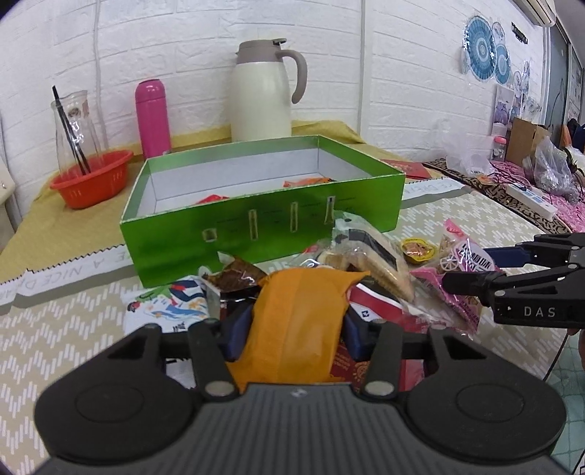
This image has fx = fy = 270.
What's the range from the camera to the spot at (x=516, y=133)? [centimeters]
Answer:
102.5cm
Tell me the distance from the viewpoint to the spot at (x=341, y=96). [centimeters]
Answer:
67.1cm
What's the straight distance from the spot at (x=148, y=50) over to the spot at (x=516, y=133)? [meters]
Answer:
1.609m
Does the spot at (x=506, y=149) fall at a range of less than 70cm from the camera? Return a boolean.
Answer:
false
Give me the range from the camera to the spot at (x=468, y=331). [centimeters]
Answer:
17.9cm
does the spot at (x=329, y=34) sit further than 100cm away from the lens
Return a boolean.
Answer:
false
